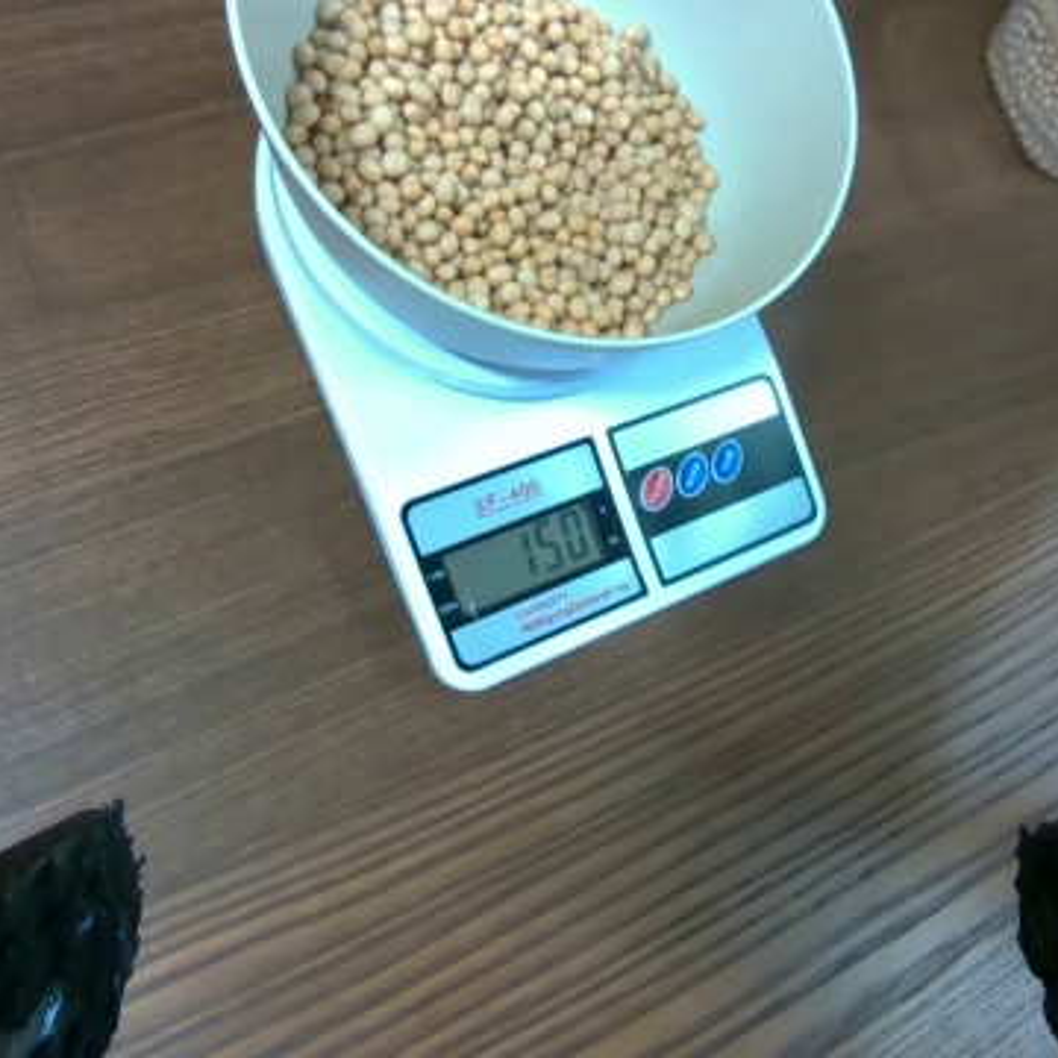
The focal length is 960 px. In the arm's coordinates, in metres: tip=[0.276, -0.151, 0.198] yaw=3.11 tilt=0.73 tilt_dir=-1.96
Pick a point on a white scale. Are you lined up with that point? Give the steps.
White scale: pixel (577, 495)
Going straight down, the gripper lands at: (391, 779)
Gap right in the image ≈ 0.052 m
Gap up in the image ≈ 0.090 m
Image right, in the arm's axes = (cos(yaw), sin(yaw)) = (cos(3.11), sin(3.11)) = (-1.000, 0.032)
Image up, in the arm's axes = (-sin(yaw), cos(yaw)) = (-0.032, -1.000)
Move = gap right × image right + gap up × image up = 0.052 × (-1.000, 0.032) + 0.090 × (-0.032, -1.000) = (-0.055, -0.088) m
New position = tip + move = (0.276, -0.151) + (-0.055, -0.088) = (0.221, -0.239) m
Length of the move = √((-0.055)² + (-0.088)²) = 0.104 m
Lined up (within 0.02 m)? 0.104 ≥ 0.02, so no
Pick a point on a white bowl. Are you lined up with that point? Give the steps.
White bowl: pixel (753, 54)
Going straight down, the gripper lands at: (391, 779)
Gap right in the image ≈ 0.091 m
Gap up in the image ≈ 0.221 m
Image right, in the arm's axes = (cos(yaw), sin(yaw)) = (cos(3.11), sin(3.11)) = (-1.000, 0.032)
Image up, in the arm's axes = (-sin(yaw), cos(yaw)) = (-0.032, -1.000)
Move = gap right × image right + gap up × image up = 0.091 × (-1.000, 0.032) + 0.221 × (-0.032, -1.000) = (-0.098, -0.218) m
New position = tip + move = (0.276, -0.151) + (-0.098, -0.218) = (0.178, -0.369) m
Length of the move = √((-0.098)² + (-0.218)²) = 0.239 m
Lined up (within 0.02 m)? 0.239 ≥ 0.02, so no
